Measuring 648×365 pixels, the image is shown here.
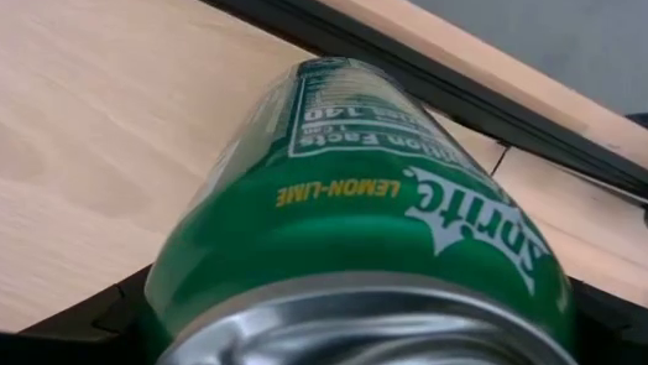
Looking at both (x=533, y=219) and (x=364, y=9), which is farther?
(x=533, y=219)

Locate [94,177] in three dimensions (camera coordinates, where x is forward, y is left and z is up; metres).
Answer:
(0.174, 0.103, 0.002)

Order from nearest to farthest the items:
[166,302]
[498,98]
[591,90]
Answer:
[166,302]
[498,98]
[591,90]

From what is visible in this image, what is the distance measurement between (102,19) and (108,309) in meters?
0.137

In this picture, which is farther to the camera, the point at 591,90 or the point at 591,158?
the point at 591,90

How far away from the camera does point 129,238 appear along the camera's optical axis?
18.4 cm

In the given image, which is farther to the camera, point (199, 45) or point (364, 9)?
point (364, 9)

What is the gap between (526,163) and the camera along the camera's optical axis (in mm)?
241

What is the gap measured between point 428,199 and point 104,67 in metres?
0.157

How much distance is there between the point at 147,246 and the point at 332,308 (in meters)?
0.164

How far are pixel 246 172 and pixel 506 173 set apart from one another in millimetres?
216

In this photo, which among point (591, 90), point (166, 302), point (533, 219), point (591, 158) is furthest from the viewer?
point (591, 90)

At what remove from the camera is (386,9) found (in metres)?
0.203

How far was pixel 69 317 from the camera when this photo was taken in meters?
0.060

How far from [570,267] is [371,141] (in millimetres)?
263

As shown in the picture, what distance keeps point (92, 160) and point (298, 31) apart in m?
0.107

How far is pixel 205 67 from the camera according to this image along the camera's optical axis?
164mm

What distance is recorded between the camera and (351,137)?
64 millimetres

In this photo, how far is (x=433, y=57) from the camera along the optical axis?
0.679 ft

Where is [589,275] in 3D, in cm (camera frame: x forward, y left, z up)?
(27.1, -17.4, -6.1)

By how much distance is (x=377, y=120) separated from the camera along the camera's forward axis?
0.073 meters

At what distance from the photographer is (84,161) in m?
0.171

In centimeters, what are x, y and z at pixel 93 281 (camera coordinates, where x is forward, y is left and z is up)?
(18.9, 11.3, -4.8)
